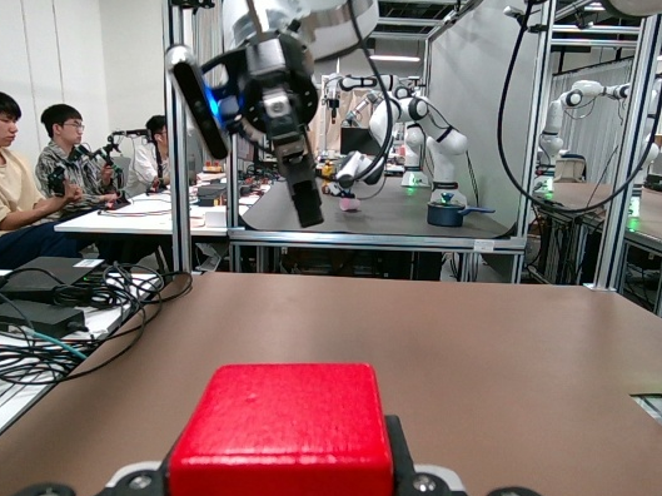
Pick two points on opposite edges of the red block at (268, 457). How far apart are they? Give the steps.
Real span: about 4.7 cm
Edge pixels: (170, 457), (391, 457)
Span in the image = 391 - 170 = 221 px
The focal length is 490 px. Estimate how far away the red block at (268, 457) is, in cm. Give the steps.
Distance from the camera = focal length * real span / span in the image = 490 * 4.7 / 221 = 10.4 cm
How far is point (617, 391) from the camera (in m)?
0.793
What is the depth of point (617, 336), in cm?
101.5
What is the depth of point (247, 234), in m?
1.986
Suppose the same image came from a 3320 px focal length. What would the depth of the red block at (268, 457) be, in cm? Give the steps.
Distance from the camera = focal length * real span / span in the image = 3320 * 4.7 / 221 = 70.6 cm
